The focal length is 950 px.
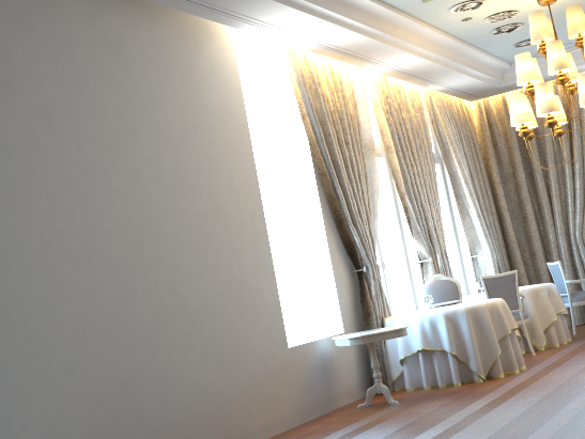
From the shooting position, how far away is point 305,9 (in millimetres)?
9553

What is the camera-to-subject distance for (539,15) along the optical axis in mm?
11079

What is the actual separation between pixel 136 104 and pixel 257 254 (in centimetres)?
217

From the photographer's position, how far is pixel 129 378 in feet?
24.3

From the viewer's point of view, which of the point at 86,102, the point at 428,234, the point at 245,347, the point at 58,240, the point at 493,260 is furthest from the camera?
the point at 493,260

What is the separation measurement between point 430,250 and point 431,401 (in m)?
4.07

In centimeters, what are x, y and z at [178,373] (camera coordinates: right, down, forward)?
(-96, 129, 799)

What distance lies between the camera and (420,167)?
13849 mm

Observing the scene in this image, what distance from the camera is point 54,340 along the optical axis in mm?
6737

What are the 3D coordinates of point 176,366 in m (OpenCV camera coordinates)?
(-0.97, 1.24, 7.99)

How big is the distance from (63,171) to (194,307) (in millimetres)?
1887

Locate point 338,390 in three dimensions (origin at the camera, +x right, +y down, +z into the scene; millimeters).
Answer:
(496, 1870, 10543)

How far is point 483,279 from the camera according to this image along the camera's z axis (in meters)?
12.5

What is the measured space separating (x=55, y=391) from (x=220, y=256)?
264 cm

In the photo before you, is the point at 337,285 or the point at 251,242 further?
the point at 337,285

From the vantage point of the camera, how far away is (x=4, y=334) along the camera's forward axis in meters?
6.33

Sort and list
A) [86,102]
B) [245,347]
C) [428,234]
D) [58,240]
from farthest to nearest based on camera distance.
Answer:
[428,234]
[245,347]
[86,102]
[58,240]

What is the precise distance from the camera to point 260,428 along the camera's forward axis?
8.96 metres

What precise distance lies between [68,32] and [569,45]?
31.3 ft

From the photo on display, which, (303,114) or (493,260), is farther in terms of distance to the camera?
(493,260)

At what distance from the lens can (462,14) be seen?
1179 centimetres

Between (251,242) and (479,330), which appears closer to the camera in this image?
(251,242)

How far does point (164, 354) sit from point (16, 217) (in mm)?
1898
